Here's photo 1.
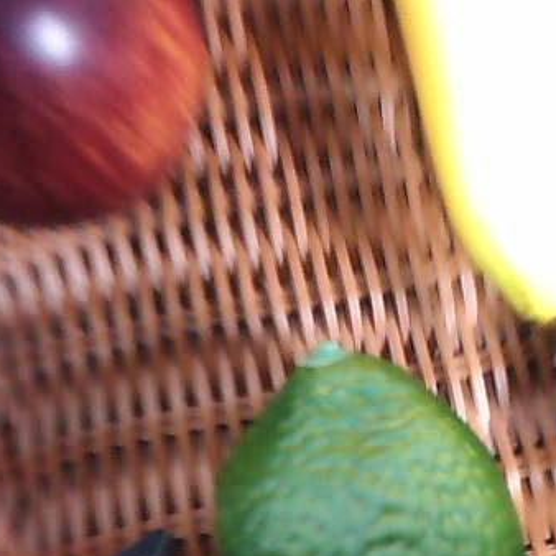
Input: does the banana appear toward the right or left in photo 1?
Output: Right
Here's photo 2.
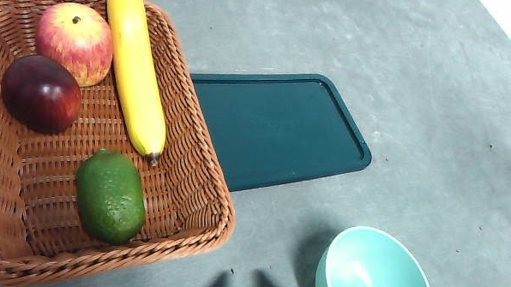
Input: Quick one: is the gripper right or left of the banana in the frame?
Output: Right
